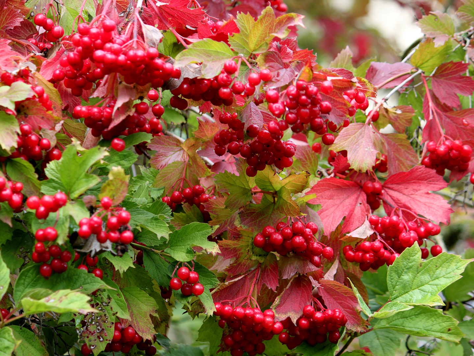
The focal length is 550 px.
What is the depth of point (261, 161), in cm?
42.4
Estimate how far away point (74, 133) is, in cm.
42.4
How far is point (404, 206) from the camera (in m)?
0.531
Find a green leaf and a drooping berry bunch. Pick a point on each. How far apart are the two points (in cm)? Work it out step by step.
Green leaf: at (56, 281), depth ≈ 36.7 cm
Drooping berry bunch: at (217, 87), depth ≈ 39.4 cm
Difference across the image ≈ 17.2 cm
Depth difference = 39.4 − 36.7 = 2.7 cm
Straight-line distance = √(difference across the image² + depth difference²) = √(17.2² + 2.7²) = 17.4 cm
